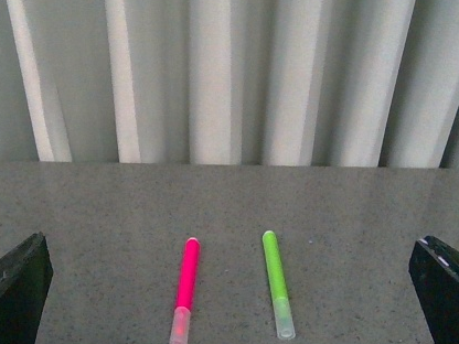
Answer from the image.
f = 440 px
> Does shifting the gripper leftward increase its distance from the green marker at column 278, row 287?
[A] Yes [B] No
A
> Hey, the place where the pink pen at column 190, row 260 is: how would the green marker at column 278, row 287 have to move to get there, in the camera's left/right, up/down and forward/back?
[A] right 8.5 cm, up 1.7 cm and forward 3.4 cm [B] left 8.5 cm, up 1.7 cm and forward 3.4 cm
B
